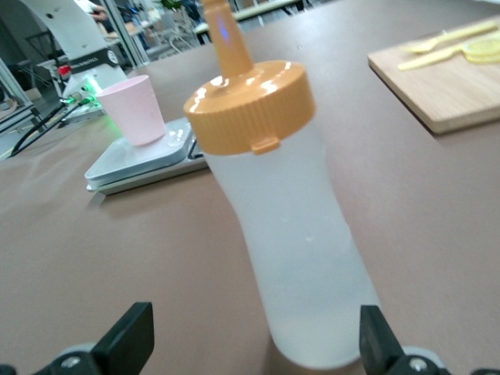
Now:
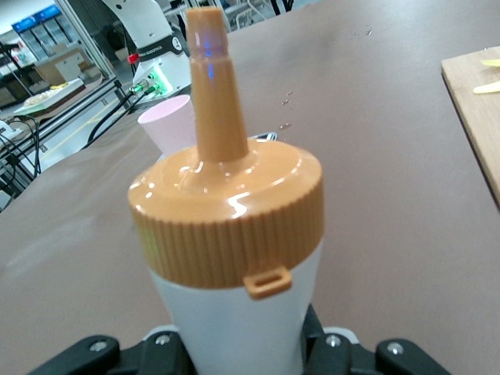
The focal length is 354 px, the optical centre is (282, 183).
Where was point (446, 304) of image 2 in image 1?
[407, 194]
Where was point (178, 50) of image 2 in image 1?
[114, 63]
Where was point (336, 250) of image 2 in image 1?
hidden
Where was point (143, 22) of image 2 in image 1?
[76, 33]
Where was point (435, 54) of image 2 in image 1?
[359, 54]
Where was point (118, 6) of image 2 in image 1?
[49, 16]
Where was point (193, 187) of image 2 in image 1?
moved
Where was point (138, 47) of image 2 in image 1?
[70, 59]
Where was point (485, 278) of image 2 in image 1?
[433, 174]
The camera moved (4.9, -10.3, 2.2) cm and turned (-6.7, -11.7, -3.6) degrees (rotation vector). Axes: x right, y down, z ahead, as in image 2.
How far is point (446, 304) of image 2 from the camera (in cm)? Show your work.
In image 1: (407, 194)
Lens distortion: small
With the camera's turn undone = (407, 194) rotated by (6.7, 11.7, 3.6) degrees = (497, 163)
Parallax in y = 163 - 304 = -141 px
Pixels from centre = 163 - 183 = -20 px
Depth = (focal length * move down - pixels from centre * move ahead) / parallax = (354 * (-10.3) - (-20) * 2.2) / (-141) = (-3646.2 - (-44)) / (-141) = -3602.2 / (-141) = 25.5 cm
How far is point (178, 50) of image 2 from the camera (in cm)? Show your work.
In image 1: (114, 63)
Lens distortion: small
With the camera's turn undone = (114, 63) rotated by (6.7, 11.7, 3.6) degrees = (199, 17)
Parallax in y = 17 - 50 = -33 px
Pixels from centre = 17 - 183 = -166 px
Depth = (focal length * move down - pixels from centre * move ahead) / parallax = (354 * (-10.3) - (-166) * 2.2) / (-33) = (-3646.2 - (-365.2)) / (-33) = -3281 / (-33) = 99.4 cm
